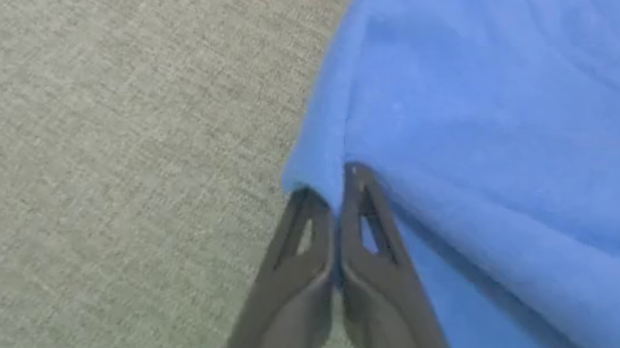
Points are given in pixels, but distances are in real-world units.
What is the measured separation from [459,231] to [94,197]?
0.09m

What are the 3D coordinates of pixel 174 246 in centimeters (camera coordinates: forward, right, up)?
(13.9, -3.4, -1.8)

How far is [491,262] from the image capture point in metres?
0.14

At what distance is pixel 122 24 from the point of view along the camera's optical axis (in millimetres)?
162

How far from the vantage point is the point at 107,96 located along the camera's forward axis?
15.3 centimetres

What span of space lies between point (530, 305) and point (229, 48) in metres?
0.11

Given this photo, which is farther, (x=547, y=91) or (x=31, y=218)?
(x=547, y=91)

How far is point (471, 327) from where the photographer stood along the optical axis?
0.14 metres

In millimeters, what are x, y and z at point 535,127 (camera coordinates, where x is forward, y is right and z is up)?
(160, 65, 14)

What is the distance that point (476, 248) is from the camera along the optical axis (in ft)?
0.46

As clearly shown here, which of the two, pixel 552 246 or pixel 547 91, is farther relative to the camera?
pixel 547 91

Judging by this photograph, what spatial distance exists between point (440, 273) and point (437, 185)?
2.3 cm

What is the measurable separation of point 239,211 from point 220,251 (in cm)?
1.1

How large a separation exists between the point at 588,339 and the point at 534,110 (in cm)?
6.6

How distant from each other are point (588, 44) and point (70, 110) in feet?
0.52

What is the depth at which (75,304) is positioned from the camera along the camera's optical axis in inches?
5.26

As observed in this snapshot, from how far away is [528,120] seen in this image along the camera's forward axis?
0.16 meters

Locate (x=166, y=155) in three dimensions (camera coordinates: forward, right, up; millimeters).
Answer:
(147, -38, 5)

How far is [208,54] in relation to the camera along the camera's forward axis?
159 millimetres

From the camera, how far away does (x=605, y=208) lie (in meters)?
0.15
